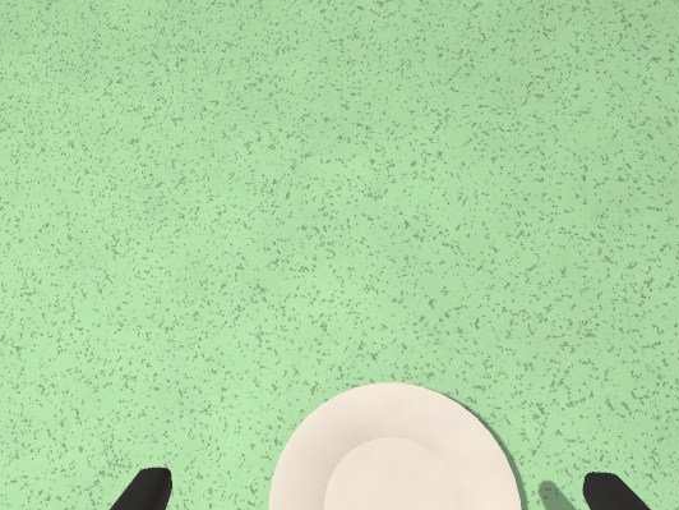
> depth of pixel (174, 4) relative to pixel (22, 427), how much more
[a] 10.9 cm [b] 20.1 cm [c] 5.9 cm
a
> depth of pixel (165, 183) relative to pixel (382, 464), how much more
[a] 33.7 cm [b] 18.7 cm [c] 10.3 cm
c
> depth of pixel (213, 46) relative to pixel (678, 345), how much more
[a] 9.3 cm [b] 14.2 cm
b
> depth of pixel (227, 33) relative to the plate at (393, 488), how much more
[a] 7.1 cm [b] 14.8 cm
b
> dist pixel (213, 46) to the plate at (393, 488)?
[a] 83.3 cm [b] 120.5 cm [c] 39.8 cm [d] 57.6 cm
c
